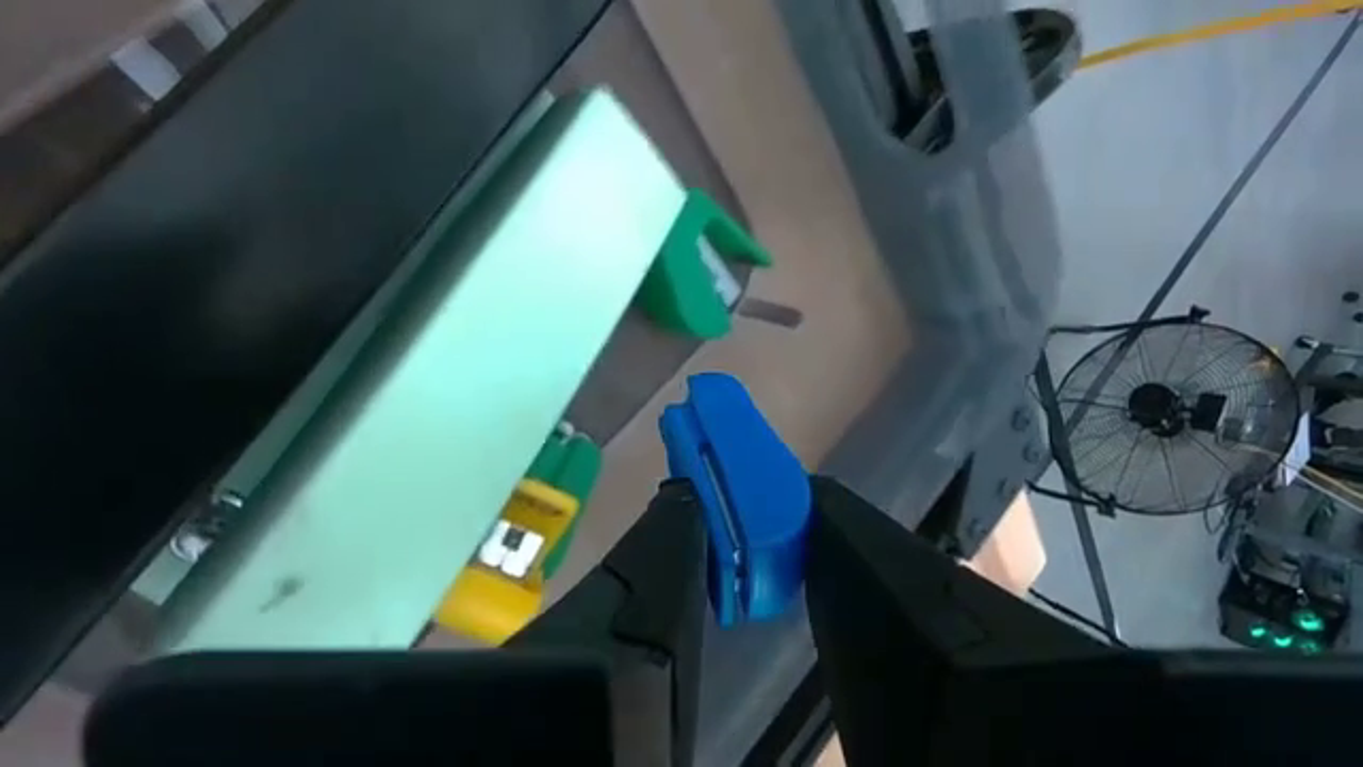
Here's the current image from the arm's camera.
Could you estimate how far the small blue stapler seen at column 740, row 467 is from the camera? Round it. 10 centimetres.
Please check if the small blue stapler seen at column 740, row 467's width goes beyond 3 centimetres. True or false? False.
